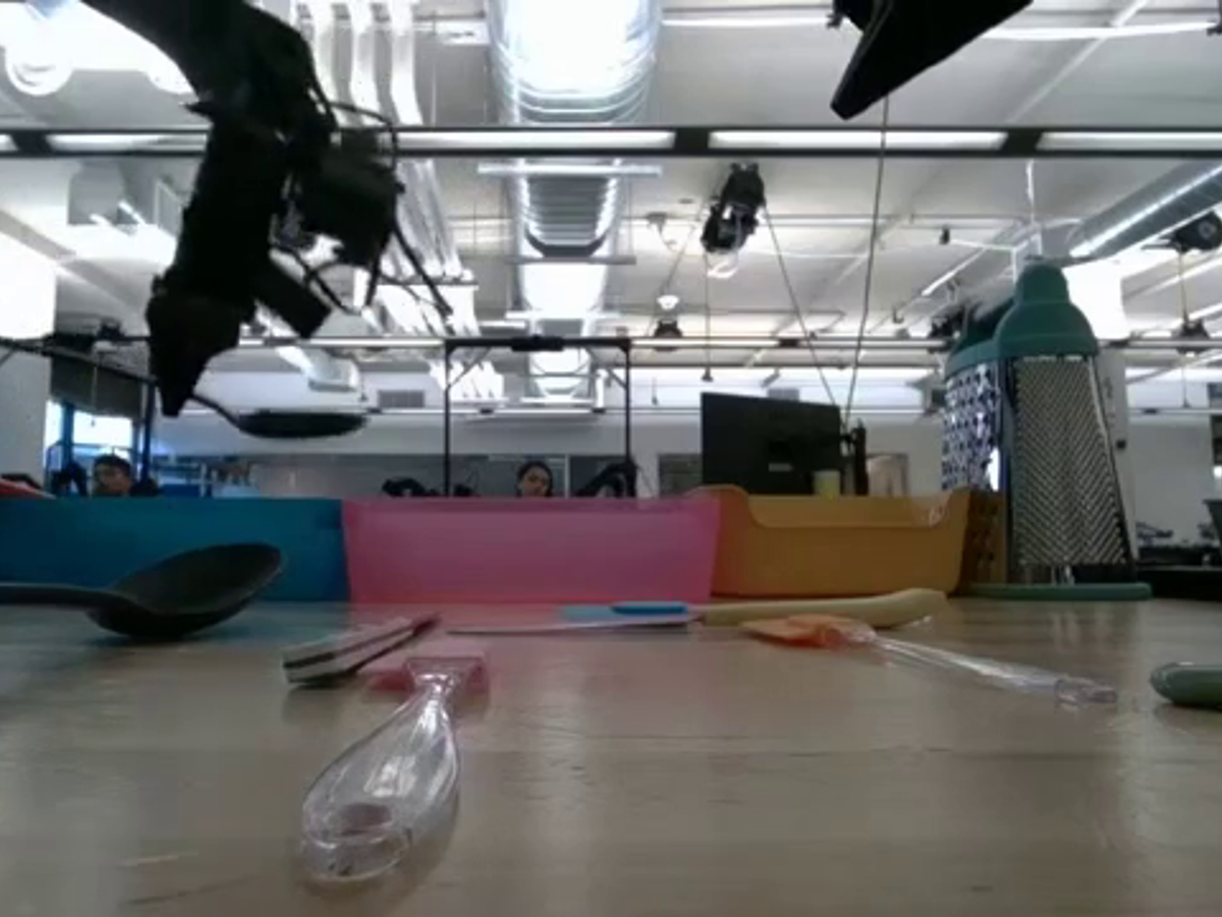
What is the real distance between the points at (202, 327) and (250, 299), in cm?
7.0
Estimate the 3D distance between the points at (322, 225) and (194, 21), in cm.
14.6
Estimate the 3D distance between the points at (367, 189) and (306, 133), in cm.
5.5
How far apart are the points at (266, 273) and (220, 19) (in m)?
0.163
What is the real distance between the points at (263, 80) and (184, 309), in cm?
17.1
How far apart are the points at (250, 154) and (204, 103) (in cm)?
3.9
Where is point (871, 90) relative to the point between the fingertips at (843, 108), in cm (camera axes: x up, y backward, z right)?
0.4, 0.9, 0.9
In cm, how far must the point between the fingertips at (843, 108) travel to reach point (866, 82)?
1.4
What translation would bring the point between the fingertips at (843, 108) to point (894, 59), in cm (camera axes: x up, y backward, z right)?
1.5, 1.5, 1.7
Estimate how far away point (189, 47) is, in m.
0.541
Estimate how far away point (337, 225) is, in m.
0.593
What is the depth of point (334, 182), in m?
0.579
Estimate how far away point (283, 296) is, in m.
0.584
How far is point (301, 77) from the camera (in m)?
0.562
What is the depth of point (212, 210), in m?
0.552
